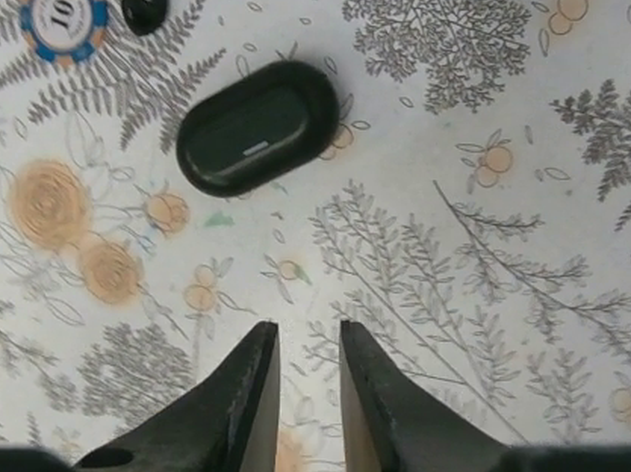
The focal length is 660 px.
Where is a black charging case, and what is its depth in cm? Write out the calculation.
Location: (259, 129)
Edges: (180, 167), (333, 91)
Apparent span = √((333 − 180)² + (167 − 91)²) = 171 px
Real span ≈ 6.5 cm
Depth = focal length × real span ÷ apparent span = 660 × 6.5 ÷ 171 = 25.1 cm
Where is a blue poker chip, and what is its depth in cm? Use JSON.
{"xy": [62, 3], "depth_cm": 27.0}
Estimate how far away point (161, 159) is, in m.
0.276
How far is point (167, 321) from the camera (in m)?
0.288
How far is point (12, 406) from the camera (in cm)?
31.3
